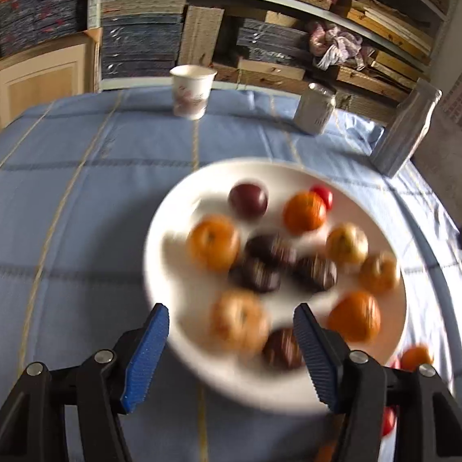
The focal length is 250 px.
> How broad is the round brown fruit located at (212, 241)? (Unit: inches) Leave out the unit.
1.6
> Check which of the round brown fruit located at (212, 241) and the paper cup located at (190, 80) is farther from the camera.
paper cup
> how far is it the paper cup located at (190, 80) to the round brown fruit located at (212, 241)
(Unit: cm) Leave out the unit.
28.0
